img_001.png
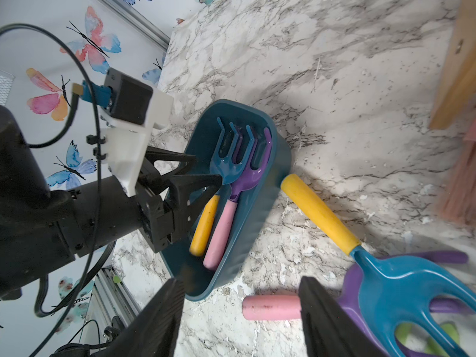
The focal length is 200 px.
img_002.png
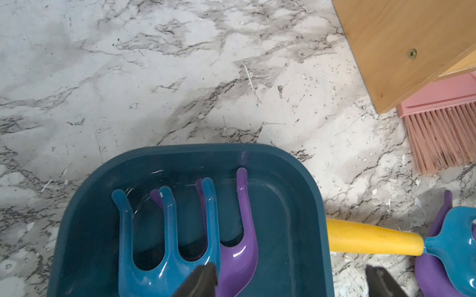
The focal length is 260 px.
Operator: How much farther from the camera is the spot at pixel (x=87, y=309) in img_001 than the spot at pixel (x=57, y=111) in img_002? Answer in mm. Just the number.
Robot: 356
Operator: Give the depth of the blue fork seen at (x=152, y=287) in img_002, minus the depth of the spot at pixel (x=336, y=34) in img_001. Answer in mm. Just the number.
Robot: -62
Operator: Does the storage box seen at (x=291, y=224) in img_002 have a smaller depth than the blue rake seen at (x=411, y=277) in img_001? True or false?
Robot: false
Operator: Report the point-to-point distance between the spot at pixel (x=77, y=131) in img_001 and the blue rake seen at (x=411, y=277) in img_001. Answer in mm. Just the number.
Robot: 750
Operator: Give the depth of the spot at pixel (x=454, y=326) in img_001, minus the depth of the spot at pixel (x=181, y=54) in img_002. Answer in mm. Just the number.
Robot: -128
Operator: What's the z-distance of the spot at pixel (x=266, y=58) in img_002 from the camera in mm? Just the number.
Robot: 284
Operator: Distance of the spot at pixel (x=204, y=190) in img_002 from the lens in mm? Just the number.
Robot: 218
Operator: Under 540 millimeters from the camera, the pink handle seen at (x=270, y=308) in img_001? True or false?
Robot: true
